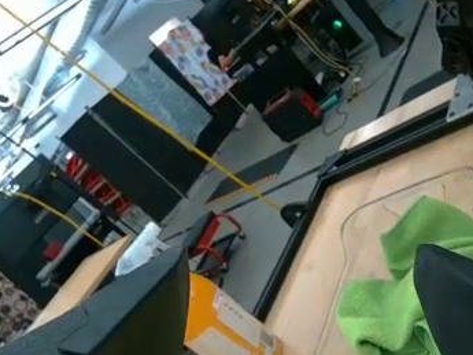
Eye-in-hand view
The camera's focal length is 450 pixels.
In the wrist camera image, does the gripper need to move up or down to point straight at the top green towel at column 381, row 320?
down

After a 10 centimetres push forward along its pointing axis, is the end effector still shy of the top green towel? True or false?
true

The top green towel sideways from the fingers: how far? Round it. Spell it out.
right: ten centimetres

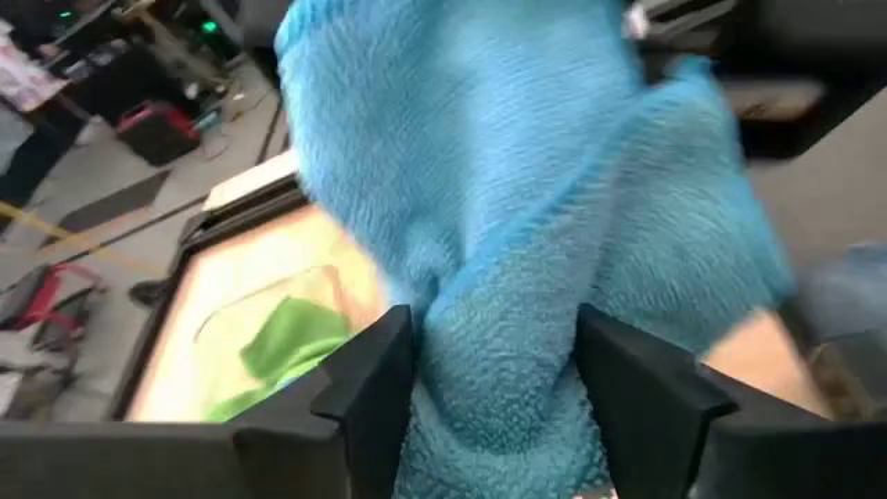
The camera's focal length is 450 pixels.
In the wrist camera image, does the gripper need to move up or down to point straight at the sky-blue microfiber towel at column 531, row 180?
up

